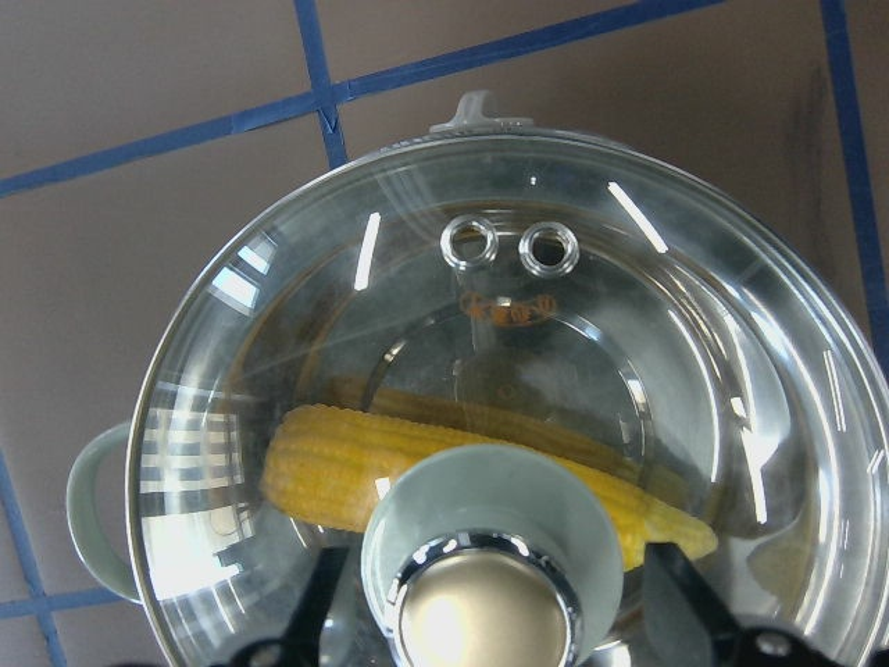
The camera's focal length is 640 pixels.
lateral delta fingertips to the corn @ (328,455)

5.8 centimeters left.

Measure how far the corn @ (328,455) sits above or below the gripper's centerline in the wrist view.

0.4 centimeters up.

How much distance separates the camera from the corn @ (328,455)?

24.5 centimeters.

